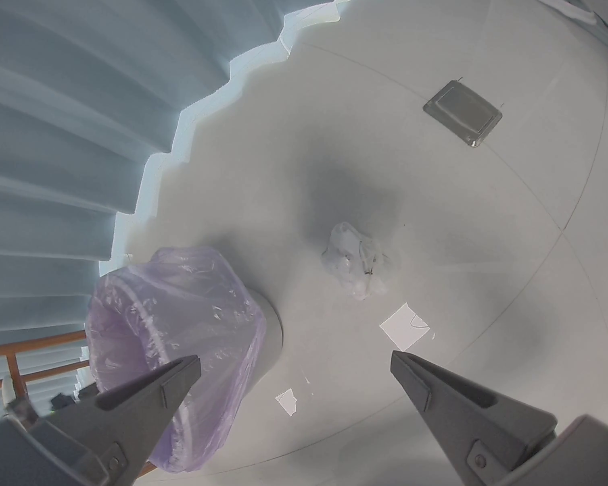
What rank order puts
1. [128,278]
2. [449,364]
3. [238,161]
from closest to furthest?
[128,278], [449,364], [238,161]

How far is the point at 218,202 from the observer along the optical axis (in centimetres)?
42.0

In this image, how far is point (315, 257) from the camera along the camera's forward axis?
34.6 centimetres

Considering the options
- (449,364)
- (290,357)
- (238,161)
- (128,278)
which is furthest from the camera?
(238,161)

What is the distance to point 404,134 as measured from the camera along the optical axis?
32.0cm

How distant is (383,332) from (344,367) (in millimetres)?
88

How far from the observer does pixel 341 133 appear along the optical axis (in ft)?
1.17

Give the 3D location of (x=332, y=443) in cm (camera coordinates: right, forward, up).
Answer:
(5.6, 28.9, -37.6)

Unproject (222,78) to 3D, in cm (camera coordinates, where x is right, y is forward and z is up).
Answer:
(-19.1, 40.8, 39.8)

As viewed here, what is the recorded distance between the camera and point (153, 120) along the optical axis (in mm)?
397

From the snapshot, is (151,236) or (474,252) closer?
(474,252)

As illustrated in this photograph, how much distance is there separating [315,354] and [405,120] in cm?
43.5

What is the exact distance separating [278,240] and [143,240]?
41.9cm

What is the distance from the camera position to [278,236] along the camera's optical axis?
37.1cm

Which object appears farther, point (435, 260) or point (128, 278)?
point (435, 260)

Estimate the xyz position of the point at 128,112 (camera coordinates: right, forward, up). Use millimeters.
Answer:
(-382, 331, 296)

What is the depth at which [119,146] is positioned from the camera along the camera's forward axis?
395mm

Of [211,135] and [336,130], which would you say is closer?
[336,130]

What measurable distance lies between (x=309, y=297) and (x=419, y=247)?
192 mm

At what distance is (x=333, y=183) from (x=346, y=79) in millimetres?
238

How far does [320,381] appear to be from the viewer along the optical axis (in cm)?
31.5

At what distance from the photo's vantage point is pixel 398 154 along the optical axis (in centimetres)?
32.1

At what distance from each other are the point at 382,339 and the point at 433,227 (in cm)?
19.0
